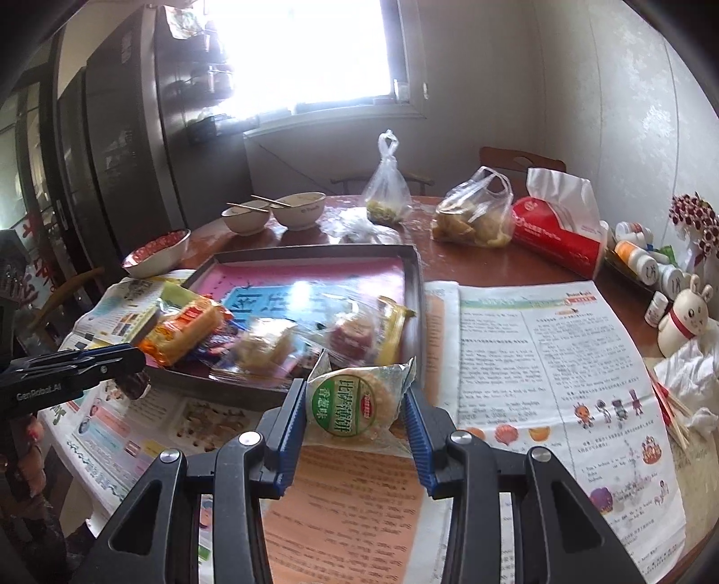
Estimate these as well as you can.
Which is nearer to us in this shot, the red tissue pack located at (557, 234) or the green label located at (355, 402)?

the green label

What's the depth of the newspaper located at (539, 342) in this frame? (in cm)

24.1 cm

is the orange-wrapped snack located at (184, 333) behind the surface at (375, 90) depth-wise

no

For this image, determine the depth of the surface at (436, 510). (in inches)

5.4 in

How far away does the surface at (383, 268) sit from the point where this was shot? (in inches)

13.3 in

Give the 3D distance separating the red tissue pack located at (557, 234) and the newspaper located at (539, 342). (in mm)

223 mm

